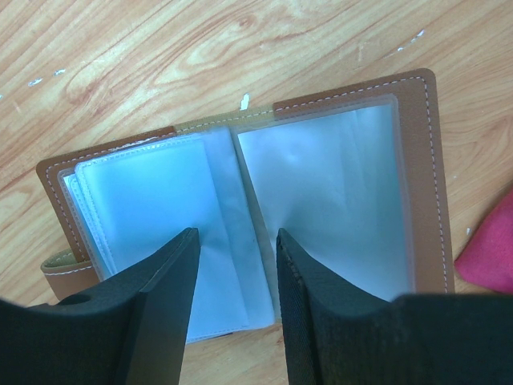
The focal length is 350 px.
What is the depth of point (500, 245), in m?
0.152
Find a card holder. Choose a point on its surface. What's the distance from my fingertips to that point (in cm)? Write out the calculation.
Where the fingertips would meet: pixel (234, 236), depth: about 14.9 cm
Card holder: pixel (317, 164), depth: about 14.2 cm
Forward = object depth - fingertip depth = 14.2 - 14.9 = -0.7 cm
Right of the fingertips: about 3.5 cm
Down from the fingertips: about -3.0 cm
Distance = sqrt(forward^2 + right^2 + down^2) = sqrt((-0.7)^2 + 3.5^2 + (-3.0)^2) = 4.7 cm
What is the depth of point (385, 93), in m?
0.138
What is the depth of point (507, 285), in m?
0.156
